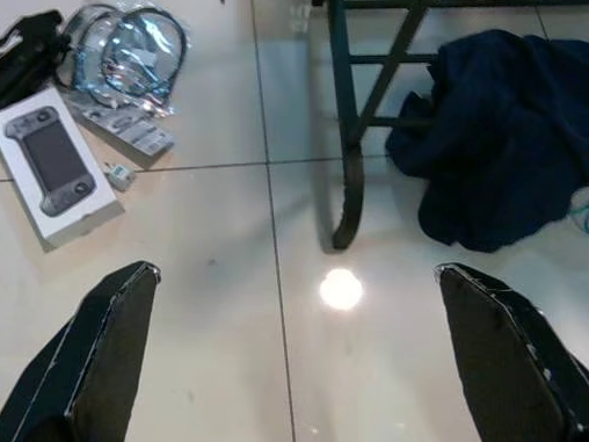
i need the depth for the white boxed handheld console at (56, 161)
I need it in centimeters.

72.5 cm

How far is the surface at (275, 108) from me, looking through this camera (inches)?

33.7 in

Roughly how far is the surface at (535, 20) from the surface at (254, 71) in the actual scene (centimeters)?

56.5 cm

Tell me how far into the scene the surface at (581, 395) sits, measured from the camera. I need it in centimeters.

7.1 cm

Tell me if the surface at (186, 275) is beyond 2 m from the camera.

No

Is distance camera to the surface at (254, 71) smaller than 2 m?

Yes

